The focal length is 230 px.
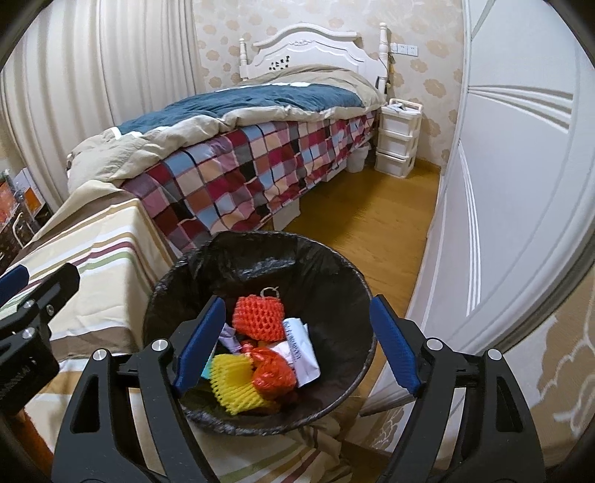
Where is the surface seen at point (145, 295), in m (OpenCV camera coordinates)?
(-0.183, 0.067, 0.226)

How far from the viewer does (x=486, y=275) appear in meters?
0.20

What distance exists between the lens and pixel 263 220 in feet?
2.68

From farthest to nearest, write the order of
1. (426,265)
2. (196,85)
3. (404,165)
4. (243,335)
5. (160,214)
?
1. (196,85)
2. (404,165)
3. (426,265)
4. (160,214)
5. (243,335)

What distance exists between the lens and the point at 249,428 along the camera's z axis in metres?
0.14

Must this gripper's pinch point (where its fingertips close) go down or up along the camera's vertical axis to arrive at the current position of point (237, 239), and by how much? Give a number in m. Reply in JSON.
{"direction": "up", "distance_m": 0.037}

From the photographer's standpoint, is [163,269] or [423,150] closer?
[163,269]

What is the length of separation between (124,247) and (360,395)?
72.7 cm

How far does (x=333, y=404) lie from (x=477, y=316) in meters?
0.16

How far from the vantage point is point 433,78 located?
1211 millimetres

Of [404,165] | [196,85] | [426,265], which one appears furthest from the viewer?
[196,85]

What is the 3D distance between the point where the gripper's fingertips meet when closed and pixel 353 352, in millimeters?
129

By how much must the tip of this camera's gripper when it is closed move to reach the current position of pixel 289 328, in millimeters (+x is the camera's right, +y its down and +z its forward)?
(-12, 78, 153)

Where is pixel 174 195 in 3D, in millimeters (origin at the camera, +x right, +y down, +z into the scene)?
(-300, -108, 495)

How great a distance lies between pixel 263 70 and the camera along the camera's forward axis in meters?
1.87

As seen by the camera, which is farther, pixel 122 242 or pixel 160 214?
pixel 160 214

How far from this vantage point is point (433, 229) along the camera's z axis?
944 mm

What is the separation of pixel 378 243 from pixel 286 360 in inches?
37.54

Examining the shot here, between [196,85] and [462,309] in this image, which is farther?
[196,85]

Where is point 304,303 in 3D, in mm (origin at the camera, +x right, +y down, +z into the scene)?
(9, 89, 313)

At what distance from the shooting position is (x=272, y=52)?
5.591ft

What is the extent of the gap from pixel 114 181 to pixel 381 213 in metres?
1.28

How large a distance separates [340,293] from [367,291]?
4.3 centimetres

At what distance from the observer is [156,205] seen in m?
0.46

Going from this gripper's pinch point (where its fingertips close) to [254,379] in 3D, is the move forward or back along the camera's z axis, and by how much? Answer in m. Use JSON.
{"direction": "forward", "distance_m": 0.085}

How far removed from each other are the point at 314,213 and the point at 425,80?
4.625ft

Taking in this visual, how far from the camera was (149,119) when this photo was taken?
84.0 centimetres
